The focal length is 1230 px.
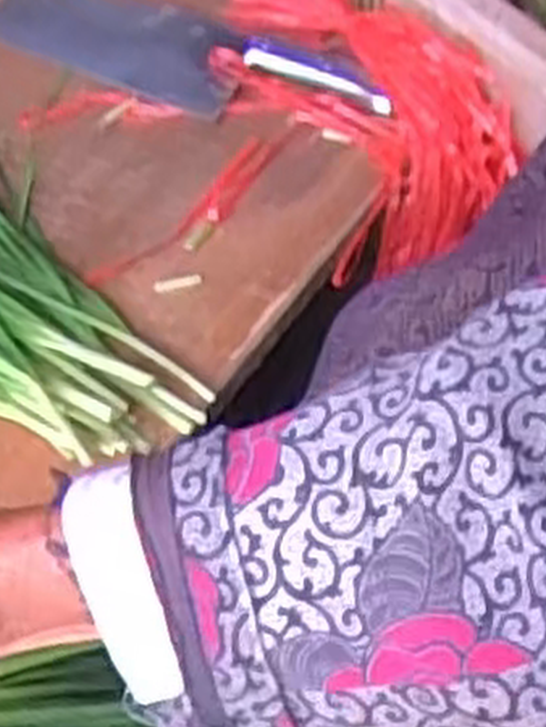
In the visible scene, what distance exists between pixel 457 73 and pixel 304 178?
12.3 cm

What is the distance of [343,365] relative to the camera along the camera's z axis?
1.550 ft

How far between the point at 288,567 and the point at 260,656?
0.029 m

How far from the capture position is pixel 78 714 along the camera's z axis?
459 millimetres

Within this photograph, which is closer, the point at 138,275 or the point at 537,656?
the point at 537,656

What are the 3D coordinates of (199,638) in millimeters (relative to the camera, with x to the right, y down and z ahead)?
(-22, 83, 368)

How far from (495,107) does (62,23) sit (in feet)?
0.987

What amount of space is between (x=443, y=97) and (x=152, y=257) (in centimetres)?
21.7

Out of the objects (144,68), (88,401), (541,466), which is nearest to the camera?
(541,466)

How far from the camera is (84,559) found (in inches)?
14.51

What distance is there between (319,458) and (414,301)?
0.115 meters

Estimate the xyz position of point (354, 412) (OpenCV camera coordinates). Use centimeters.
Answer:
(2.5, 1.5, 36.9)

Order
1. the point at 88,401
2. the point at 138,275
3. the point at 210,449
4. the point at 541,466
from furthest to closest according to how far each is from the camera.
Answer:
the point at 138,275 > the point at 88,401 > the point at 210,449 > the point at 541,466

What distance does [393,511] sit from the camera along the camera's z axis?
34.8 centimetres

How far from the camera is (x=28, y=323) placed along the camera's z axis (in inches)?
27.20

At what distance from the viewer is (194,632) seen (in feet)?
1.204

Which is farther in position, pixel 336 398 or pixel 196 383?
pixel 196 383

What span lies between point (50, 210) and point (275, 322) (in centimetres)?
16.6

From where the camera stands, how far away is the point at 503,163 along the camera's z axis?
2.612 feet

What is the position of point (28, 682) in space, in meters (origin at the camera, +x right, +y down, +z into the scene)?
(-0.090, 0.117, 0.454)

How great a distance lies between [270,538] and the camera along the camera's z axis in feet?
1.176

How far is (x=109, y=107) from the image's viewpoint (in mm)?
823

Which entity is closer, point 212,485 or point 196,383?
point 212,485
